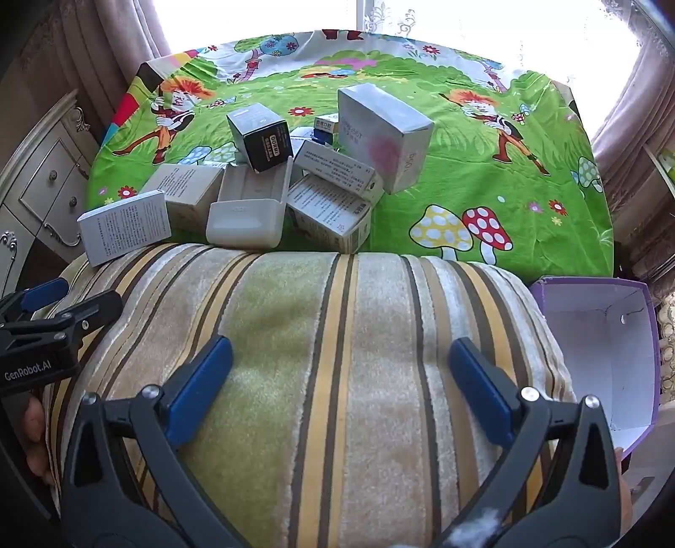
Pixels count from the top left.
Question: Estimate the real-world distance between the point at (228, 79) and the point at (328, 170). Answer in a sentence.
Answer: They're about 19.7 inches apart.

Question: Estimate depth: the point at (239, 390). Tell me briefly.
Answer: Close to 3.6 inches.

Question: Depth of the point at (416, 191) from the viewer? Tell me briefly.
Answer: Maybe 10.5 inches.

Question: depth from camera for the point at (228, 79)
Tell me briefly.
Answer: Somewhere near 17.9 inches.

Question: What is the range offset of the point at (181, 202) behind the point at (158, 414)? Tell me briefly.
Answer: 5.7 inches farther.

